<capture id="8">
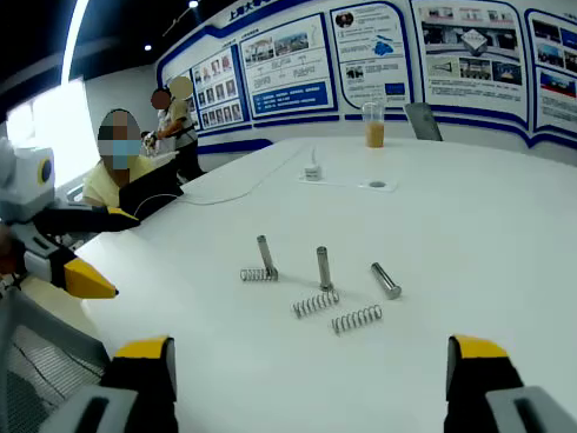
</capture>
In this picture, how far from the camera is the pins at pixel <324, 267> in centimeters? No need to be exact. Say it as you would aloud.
Twenty-seven centimetres.
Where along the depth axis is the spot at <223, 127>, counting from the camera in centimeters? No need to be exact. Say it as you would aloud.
Three hundred forty centimetres.
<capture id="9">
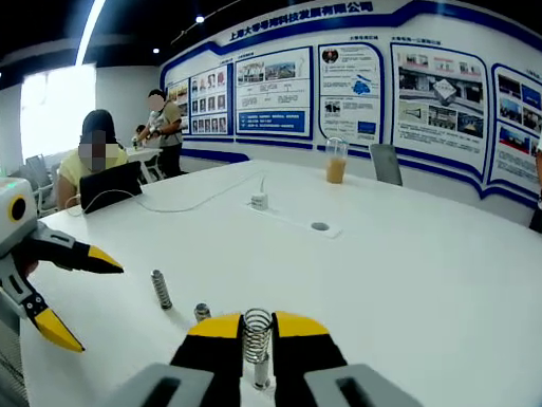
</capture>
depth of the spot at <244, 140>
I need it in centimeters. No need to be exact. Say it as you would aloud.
Two hundred ninety-four centimetres.
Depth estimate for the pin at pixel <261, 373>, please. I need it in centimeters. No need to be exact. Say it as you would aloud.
Fourteen centimetres.
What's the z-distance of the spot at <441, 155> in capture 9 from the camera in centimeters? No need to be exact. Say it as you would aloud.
One hundred fifty centimetres.
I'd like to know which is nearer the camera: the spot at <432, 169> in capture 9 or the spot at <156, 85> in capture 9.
The spot at <432, 169> in capture 9.
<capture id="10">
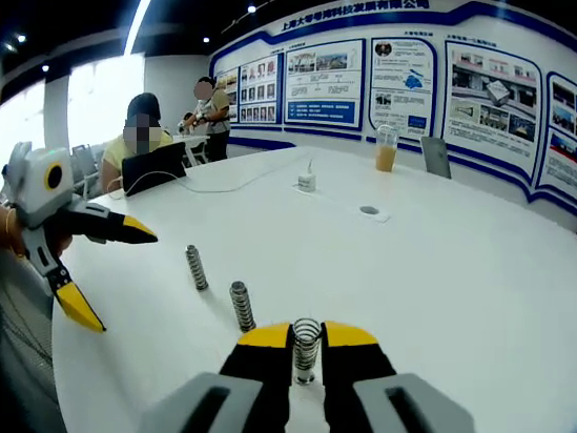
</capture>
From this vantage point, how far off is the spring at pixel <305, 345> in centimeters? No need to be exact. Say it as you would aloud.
Eleven centimetres.
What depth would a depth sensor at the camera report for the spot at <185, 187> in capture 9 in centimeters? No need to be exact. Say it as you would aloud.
Seventy-five centimetres.
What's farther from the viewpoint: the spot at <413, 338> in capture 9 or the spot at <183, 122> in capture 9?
The spot at <183, 122> in capture 9.
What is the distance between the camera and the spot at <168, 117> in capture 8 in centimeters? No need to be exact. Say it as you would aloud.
Two hundred twenty centimetres.
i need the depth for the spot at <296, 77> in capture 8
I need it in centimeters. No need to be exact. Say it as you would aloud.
Two hundred thirty-three centimetres.
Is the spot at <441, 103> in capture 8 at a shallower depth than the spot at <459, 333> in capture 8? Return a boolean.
False
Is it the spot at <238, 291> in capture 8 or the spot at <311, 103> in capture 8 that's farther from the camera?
The spot at <311, 103> in capture 8.
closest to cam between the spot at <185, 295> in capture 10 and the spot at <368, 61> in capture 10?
The spot at <185, 295> in capture 10.
